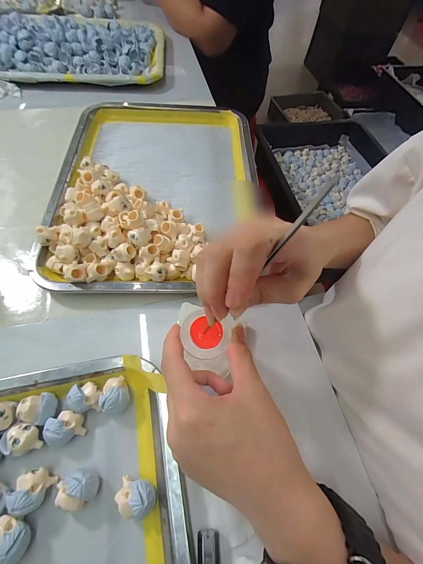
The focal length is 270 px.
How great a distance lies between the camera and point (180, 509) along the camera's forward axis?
191 mm

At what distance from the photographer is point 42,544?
188 millimetres

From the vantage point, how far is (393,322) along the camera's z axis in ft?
0.573

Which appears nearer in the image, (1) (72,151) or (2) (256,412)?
(2) (256,412)

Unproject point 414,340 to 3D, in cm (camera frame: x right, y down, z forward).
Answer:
(12.1, 3.5, 15.9)

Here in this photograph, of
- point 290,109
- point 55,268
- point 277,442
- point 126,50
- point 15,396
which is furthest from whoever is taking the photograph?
point 290,109

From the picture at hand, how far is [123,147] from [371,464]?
49.0 centimetres

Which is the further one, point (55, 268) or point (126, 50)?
point (126, 50)

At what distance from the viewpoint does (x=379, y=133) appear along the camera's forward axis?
1.259 m

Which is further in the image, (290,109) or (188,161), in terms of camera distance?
(290,109)

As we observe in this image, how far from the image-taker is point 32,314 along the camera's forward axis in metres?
0.277

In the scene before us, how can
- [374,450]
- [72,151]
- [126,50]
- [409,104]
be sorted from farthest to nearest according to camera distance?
[409,104] > [126,50] > [72,151] > [374,450]

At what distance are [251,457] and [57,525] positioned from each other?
0.163m

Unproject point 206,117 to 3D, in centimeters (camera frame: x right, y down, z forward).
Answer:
(-0.9, -28.1, 45.4)

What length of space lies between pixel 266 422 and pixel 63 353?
202 millimetres

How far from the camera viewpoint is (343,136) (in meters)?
0.726

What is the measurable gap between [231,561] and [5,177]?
20.03 inches

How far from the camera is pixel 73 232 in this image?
0.923 feet

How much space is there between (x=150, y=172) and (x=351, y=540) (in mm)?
417

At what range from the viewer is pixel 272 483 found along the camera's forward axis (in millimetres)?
144

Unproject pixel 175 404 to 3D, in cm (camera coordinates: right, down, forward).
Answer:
(-2.2, 7.3, 16.0)

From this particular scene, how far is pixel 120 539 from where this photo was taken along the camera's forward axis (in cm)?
19.1

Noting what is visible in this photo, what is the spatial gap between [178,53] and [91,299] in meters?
0.676
